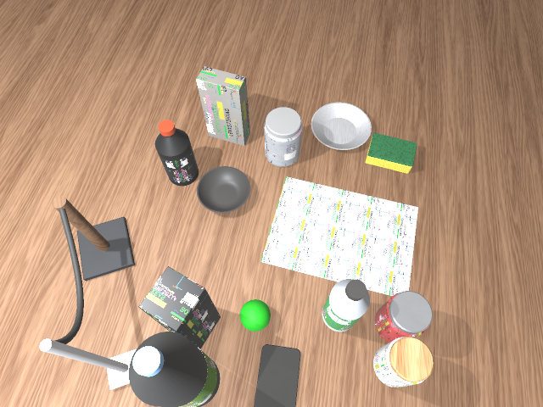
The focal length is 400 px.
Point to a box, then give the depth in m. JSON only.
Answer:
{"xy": [225, 104], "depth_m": 0.832}

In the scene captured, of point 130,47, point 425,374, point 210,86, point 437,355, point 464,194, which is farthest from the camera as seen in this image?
point 130,47

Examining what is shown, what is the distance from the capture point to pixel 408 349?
623mm

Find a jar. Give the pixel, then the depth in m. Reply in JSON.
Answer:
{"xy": [403, 316], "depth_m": 0.652}

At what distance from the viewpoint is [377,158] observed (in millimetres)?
890

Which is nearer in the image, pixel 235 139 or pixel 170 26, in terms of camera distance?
pixel 235 139

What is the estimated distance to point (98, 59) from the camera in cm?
107.5

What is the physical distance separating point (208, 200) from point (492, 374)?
0.636 meters

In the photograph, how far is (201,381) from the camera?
21.08 inches

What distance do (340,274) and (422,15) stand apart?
831 mm

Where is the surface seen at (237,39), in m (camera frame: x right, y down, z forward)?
(-0.096, -0.458, 1.111)

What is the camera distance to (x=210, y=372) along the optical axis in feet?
1.975

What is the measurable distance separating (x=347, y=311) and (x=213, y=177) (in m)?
0.424

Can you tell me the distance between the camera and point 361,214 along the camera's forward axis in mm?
860

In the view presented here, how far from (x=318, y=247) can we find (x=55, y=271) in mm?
534

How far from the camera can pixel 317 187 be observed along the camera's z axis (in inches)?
35.07

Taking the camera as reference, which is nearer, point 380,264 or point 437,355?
point 437,355

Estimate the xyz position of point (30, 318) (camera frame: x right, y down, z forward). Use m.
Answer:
(-0.460, 0.219, 0.759)

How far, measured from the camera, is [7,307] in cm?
76.9
